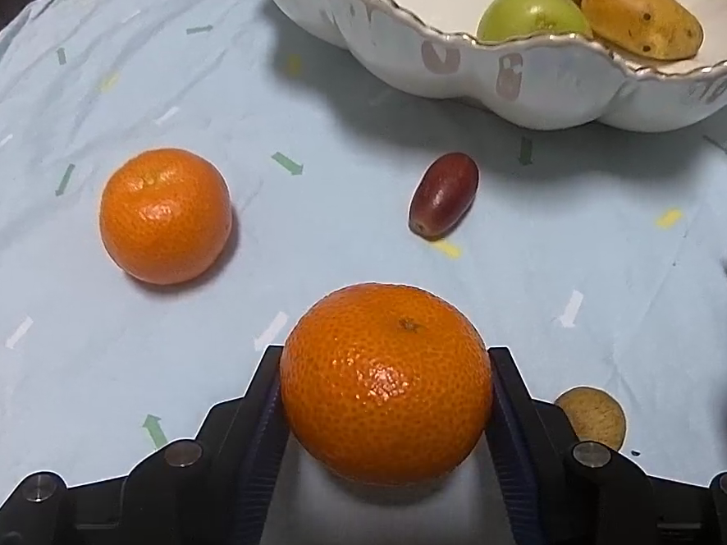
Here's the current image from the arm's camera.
How long is the dark red oblong fruit located at (444, 195), measured along its longest visible side (centimetres)?
Answer: 3.3 cm.
Which is farther out, the small tan fruit located at (594, 417) or the dark red oblong fruit located at (444, 195)?
Answer: The dark red oblong fruit.
I need the width of the dark red oblong fruit located at (444, 195). I need it in centimetres.
Answer: 1.9 cm.
